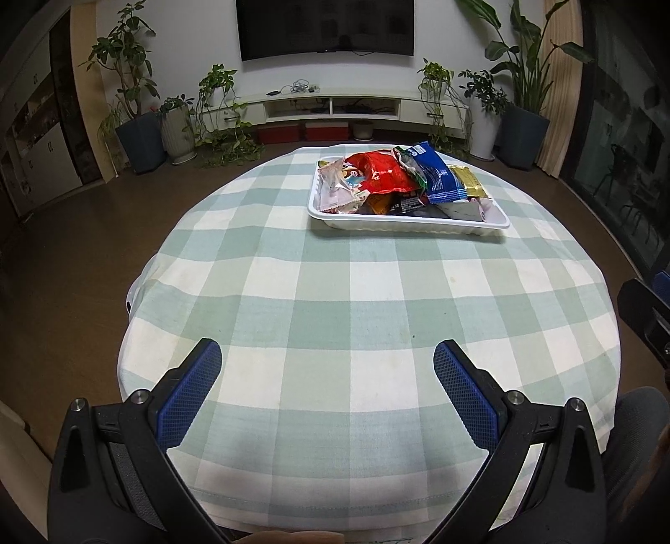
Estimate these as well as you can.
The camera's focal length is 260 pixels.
| pixel <310, 413> distance from viewpoint | 7 in |
| range to pixel <392, 89> | 64 in |
| camera-to-pixel <358, 353> distance | 8 in |
